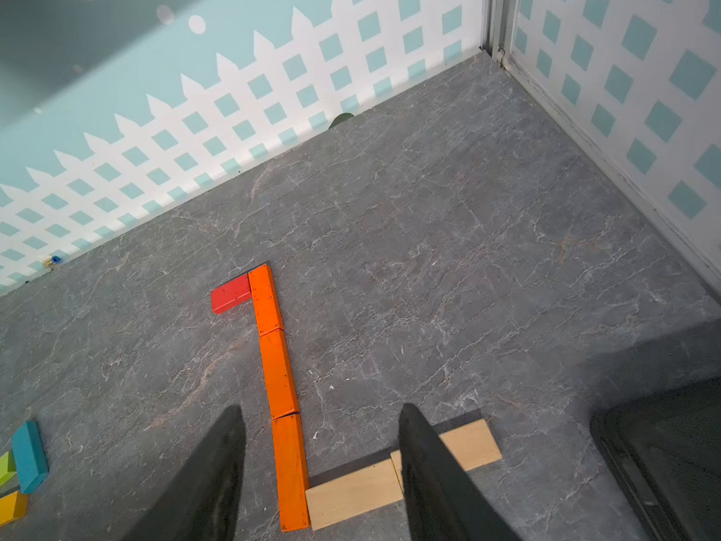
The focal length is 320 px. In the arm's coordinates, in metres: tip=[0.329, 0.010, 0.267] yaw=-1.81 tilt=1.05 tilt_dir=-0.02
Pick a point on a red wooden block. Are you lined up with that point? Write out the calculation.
Red wooden block: pixel (230, 294)
Going straight down, the gripper lands at: (419, 450)
Gap right in the picture ≈ -0.230 m
Gap up in the picture ≈ 0.174 m
Picture right, in the arm's axes = (cos(yaw), sin(yaw)) = (cos(-1.81), sin(-1.81)) = (-0.237, -0.972)
Picture up, in the arm's axes = (-sin(yaw), cos(yaw)) = (0.972, -0.237)
Move = gap right × picture right + gap up × picture up = -0.230 × (-0.237, -0.972) + 0.174 × (0.972, -0.237) = (0.224, 0.182) m
Goal = tip + move = (0.329, 0.010) + (0.224, 0.182) = (0.553, 0.192) m
Length of the move = √(0.224² + 0.182²) = 0.289 m
Lined up (within 0.02 m)? 0.289 ≥ 0.02, so no
